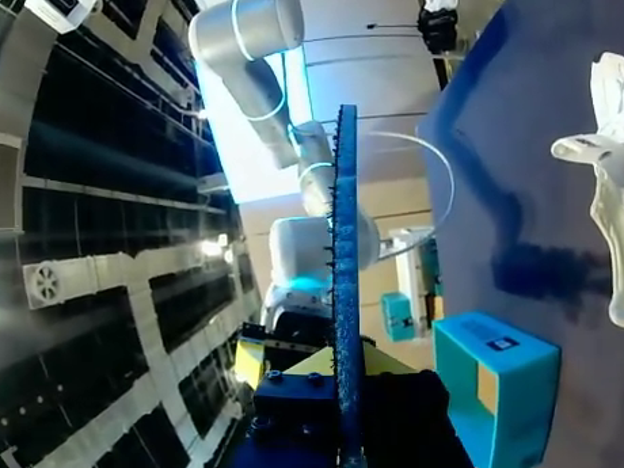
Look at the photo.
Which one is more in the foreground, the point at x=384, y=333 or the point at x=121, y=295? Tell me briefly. Pretty sure it's the point at x=384, y=333.
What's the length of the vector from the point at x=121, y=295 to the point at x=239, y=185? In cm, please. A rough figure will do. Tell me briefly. That's roughly 304 cm.
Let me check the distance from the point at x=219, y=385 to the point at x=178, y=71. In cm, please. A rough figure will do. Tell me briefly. About 631 cm.
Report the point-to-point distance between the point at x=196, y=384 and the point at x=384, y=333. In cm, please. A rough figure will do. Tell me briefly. About 395 cm.
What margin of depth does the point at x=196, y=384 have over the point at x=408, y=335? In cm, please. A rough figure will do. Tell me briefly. It's 272 cm deeper.
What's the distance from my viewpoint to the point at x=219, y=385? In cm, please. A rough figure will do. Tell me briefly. It's roughly 509 cm from the lens.
